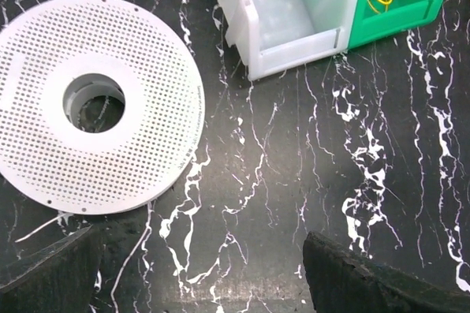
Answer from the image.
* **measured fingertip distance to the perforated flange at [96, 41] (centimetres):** 23.8
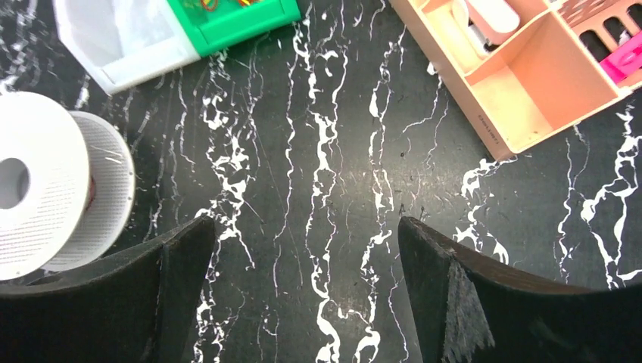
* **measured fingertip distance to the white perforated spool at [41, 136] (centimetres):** 35.2
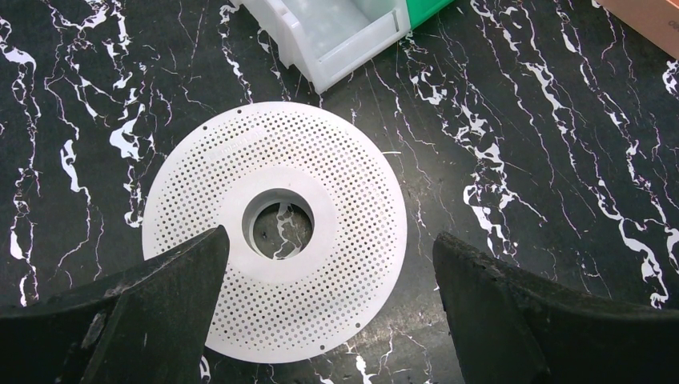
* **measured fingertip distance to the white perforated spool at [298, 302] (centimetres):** 12.0
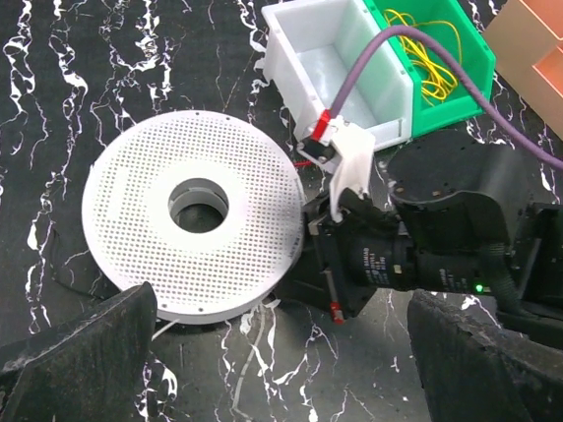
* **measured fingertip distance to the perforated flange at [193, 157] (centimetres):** 27.8
